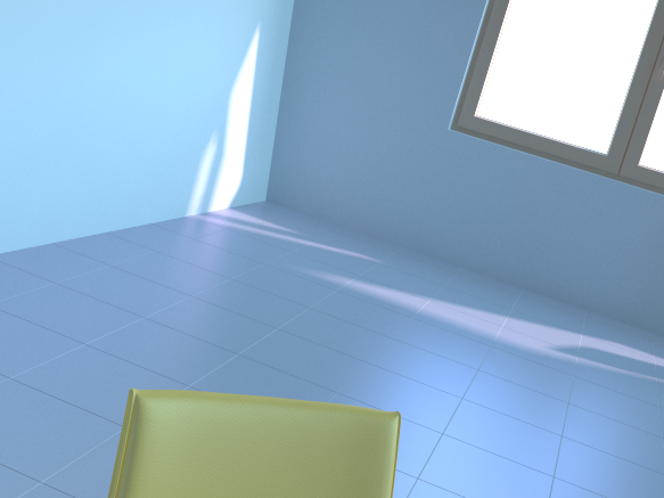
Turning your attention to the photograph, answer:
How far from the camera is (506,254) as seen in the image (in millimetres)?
5578

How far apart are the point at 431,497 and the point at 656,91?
3.29 meters

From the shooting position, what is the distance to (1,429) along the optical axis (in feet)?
7.93

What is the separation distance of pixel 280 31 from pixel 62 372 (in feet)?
10.6

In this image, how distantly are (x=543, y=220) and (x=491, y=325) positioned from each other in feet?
3.55

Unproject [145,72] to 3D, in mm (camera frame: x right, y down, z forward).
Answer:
(-775, -731, 4138)

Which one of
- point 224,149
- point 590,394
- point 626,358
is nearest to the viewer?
point 590,394

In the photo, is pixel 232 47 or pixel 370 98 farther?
pixel 370 98

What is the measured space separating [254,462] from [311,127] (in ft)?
15.5

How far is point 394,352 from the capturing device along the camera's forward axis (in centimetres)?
384

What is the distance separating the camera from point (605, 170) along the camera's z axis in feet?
17.8

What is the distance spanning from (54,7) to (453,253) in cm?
290

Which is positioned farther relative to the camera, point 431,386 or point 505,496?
point 431,386

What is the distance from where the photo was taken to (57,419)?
254 cm

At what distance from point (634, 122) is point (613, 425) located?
2164mm

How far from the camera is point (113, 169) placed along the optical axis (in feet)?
13.7

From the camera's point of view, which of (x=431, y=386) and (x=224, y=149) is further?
(x=224, y=149)

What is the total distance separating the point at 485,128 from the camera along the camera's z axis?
5.56 meters

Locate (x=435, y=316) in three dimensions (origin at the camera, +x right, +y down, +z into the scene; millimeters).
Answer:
(458, 295, 4506)

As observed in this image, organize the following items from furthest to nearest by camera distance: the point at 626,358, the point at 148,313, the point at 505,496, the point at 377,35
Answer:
the point at 377,35, the point at 626,358, the point at 148,313, the point at 505,496

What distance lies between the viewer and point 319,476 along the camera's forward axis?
120 centimetres

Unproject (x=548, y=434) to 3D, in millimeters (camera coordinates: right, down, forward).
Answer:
(726, 620, 3453)

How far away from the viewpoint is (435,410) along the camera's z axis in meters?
3.37
